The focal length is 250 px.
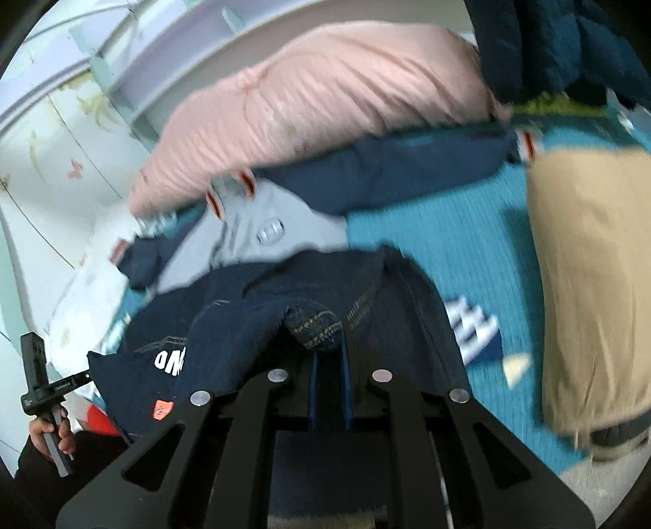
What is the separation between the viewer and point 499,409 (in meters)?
0.150

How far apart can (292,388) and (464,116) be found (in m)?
0.495

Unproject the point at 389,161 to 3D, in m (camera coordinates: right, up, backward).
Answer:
(0.105, 0.170, -0.386)

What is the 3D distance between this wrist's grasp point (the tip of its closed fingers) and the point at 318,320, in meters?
0.024

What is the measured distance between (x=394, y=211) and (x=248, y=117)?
33.7cm

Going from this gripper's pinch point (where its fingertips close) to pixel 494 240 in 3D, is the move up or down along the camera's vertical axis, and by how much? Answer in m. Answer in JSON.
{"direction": "up", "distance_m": 0.064}

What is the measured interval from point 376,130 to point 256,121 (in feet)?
0.759

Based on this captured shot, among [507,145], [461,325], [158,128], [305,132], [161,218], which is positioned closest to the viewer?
[461,325]

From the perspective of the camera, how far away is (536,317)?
178mm

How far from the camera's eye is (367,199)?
361mm

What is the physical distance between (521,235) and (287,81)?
45.7cm

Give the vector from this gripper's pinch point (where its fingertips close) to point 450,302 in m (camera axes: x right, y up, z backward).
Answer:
(0.123, -0.003, -0.098)

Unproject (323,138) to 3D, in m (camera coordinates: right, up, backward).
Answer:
(-0.006, 0.233, -0.431)

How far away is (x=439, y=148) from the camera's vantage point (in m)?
0.356

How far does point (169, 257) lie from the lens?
50.6cm

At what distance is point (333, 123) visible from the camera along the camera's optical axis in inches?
15.86

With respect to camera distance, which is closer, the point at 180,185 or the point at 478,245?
the point at 478,245

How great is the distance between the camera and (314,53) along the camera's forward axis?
0.367m

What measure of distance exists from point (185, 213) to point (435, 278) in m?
0.637

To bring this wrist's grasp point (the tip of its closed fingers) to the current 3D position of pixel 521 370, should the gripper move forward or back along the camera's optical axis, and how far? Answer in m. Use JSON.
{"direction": "forward", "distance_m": 0.030}

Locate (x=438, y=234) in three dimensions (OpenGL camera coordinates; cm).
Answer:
(13.7, 3.5, -28.7)

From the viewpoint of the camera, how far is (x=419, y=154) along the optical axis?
1.203 feet

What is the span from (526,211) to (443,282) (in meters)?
0.154

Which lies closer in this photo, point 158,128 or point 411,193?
point 411,193

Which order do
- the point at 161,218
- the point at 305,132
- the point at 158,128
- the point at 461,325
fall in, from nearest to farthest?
the point at 461,325, the point at 305,132, the point at 161,218, the point at 158,128

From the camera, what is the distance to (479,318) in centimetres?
20.0

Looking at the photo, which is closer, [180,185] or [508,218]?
[508,218]
